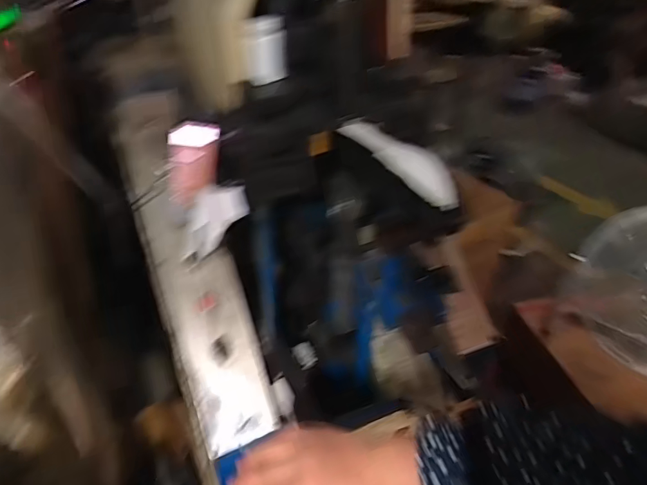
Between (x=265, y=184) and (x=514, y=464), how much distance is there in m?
0.595

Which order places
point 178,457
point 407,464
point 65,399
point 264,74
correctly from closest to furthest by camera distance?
point 407,464
point 65,399
point 264,74
point 178,457

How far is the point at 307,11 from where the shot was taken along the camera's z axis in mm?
751

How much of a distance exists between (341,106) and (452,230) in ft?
0.915

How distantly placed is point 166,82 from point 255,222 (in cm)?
50.8

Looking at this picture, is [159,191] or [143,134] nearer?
[159,191]

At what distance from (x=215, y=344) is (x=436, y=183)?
0.516 meters

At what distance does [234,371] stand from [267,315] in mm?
135

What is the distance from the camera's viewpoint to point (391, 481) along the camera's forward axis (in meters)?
0.406

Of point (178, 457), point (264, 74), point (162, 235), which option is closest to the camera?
point (264, 74)

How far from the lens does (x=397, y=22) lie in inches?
30.00

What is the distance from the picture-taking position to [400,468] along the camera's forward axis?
407mm

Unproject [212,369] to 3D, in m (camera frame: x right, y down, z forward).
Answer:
(-0.208, 0.237, 0.838)

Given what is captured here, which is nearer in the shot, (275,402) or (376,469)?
(376,469)

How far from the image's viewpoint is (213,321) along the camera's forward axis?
867 mm

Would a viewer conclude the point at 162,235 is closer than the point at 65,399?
No

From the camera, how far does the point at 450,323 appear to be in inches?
40.51

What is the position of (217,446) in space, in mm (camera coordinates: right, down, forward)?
(-188, 361, 794)

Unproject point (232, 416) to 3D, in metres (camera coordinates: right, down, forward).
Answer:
(-0.167, 0.316, 0.815)

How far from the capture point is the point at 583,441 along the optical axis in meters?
0.368

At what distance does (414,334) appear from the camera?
690 mm

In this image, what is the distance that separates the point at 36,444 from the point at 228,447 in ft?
1.156

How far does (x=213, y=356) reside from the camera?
2.775 ft
